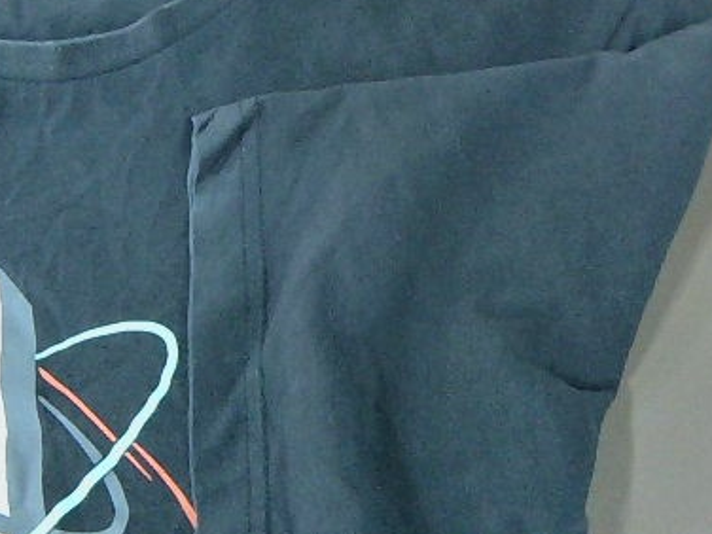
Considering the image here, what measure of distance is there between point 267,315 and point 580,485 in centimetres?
9.9

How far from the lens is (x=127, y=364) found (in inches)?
10.65

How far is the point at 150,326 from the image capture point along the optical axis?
0.893 feet

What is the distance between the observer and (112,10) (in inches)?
12.36

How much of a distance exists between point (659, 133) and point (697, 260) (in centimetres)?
3.7

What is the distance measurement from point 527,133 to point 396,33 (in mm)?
58

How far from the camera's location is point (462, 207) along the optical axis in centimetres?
25.3

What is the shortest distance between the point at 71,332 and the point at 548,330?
0.15 meters

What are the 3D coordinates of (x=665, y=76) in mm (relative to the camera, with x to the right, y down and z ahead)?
(86, -53, 245)

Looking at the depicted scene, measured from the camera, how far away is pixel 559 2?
271 mm

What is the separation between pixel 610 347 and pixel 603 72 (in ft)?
0.26

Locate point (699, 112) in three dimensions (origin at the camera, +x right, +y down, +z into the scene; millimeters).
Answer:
(93, -42, 239)

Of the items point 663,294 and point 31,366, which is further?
point 31,366

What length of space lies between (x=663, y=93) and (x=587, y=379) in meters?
0.08

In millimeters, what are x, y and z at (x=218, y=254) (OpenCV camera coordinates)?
(-43, -4, 271)

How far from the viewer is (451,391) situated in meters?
0.24

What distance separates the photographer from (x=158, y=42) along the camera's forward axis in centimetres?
30.0

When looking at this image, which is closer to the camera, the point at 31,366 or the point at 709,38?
the point at 709,38

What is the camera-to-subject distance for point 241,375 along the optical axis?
25.7 centimetres

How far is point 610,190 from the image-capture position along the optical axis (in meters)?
0.24

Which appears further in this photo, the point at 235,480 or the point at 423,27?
the point at 423,27
